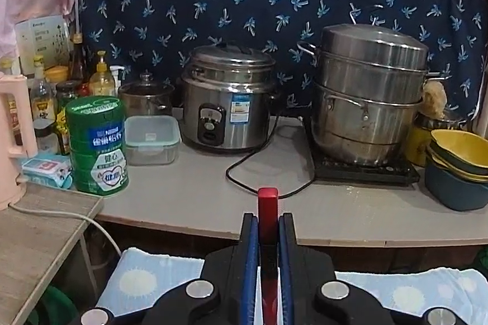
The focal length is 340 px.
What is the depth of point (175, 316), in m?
0.066
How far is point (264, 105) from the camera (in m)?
0.911
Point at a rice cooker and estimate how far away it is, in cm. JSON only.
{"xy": [227, 79], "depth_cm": 83.6}
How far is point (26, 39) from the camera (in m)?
0.813
